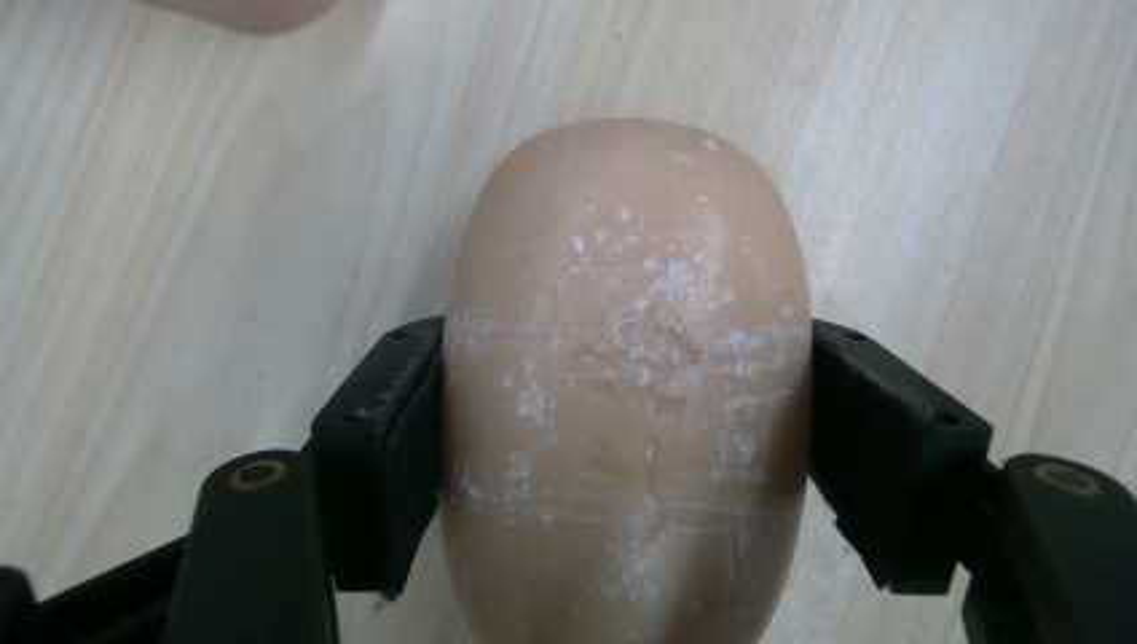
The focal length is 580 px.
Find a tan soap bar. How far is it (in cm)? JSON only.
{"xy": [626, 342], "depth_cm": 7.4}
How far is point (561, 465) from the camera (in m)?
0.073
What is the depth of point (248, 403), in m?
0.124
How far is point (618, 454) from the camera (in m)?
0.073
